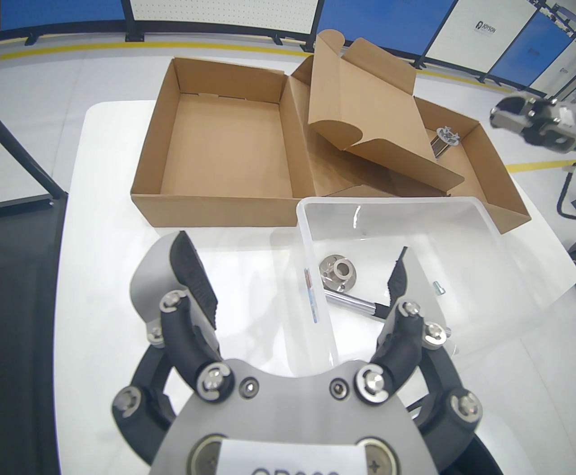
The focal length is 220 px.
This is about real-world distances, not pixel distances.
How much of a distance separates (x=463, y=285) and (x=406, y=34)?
8.496ft

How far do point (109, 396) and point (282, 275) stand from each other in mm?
240

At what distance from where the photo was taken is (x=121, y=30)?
1403mm

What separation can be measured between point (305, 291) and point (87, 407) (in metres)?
0.27

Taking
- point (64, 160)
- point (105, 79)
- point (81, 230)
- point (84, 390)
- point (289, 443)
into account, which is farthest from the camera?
point (105, 79)

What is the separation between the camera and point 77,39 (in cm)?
136.7

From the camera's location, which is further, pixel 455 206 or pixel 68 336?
pixel 455 206

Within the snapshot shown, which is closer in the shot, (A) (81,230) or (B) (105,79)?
(A) (81,230)

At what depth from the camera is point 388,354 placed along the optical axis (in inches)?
2.80

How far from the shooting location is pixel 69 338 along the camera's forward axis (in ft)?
0.75

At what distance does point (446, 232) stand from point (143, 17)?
2244 mm

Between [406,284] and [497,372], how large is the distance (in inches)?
16.09

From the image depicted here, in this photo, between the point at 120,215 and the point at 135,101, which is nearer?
the point at 120,215

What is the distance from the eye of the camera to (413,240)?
382mm

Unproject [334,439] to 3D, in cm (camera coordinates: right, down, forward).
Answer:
(1.3, 5.1, 5.2)

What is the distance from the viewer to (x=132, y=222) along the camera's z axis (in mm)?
300

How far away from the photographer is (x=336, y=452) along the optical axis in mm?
49

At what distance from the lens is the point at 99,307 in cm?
24.9

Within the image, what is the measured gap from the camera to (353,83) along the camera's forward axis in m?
0.41

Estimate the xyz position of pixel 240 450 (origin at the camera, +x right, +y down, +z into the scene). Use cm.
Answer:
(-1.0, 5.2, 5.0)

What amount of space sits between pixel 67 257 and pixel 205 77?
38.4cm

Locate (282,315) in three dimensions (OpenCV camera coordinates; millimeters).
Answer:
(0, 101, 286)

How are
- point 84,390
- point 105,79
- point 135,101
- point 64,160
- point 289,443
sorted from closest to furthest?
point 289,443 → point 84,390 → point 135,101 → point 64,160 → point 105,79
